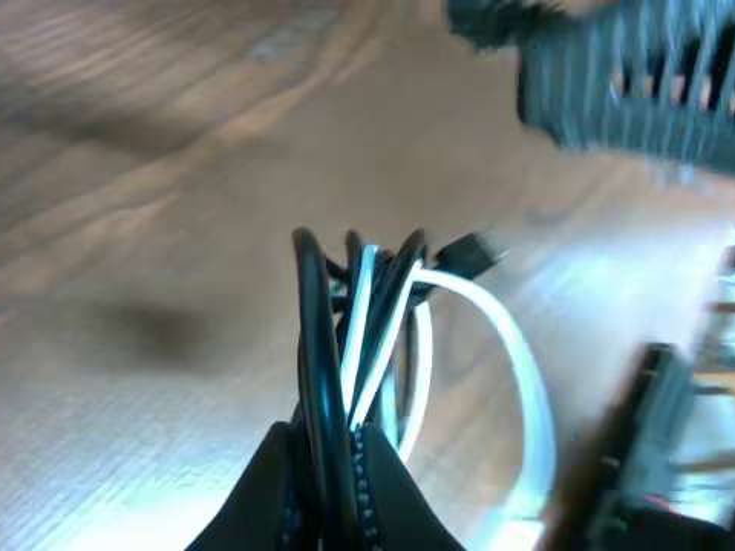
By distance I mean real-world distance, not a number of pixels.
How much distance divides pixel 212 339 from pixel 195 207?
7.7cm

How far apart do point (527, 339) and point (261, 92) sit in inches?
11.27

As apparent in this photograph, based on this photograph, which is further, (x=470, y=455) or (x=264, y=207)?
(x=470, y=455)

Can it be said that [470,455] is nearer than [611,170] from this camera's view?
Yes

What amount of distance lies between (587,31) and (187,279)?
0.239 metres

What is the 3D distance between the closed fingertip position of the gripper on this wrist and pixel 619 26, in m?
0.088

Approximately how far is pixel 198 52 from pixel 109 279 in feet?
0.495

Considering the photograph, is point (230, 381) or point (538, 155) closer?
point (230, 381)

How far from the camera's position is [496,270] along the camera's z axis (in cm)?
41.8

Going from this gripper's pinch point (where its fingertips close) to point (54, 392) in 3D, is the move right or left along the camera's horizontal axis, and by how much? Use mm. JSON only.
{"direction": "left", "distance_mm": 143}

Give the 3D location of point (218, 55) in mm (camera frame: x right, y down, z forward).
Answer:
(-94, -138, 306)

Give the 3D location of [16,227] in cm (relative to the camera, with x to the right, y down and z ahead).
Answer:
(-17.2, -2.4, 22.9)

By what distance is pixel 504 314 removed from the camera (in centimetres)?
39.8

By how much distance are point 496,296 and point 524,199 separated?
0.326 feet

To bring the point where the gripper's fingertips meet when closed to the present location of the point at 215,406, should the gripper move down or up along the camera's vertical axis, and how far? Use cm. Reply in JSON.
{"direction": "down", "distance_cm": 3.9}

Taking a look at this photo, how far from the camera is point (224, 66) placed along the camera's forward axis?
30.7 cm

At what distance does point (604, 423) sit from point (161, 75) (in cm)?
45.7

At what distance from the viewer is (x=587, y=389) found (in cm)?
46.1

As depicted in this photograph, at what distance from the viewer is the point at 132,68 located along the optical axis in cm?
27.4

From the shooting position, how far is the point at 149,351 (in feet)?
0.839

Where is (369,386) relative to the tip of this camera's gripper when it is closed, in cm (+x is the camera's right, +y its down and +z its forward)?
(0.9, -1.2, 0.5)

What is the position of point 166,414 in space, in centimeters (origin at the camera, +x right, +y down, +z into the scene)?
(-10.7, 7.4, 25.6)

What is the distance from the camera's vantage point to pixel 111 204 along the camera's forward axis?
0.256 meters

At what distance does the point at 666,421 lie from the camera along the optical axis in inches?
18.70

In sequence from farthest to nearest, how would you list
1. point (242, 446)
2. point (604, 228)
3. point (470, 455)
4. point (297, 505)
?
point (604, 228) > point (470, 455) > point (242, 446) > point (297, 505)

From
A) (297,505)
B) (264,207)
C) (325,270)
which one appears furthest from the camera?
(264,207)

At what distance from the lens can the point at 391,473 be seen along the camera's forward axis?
7.2 cm
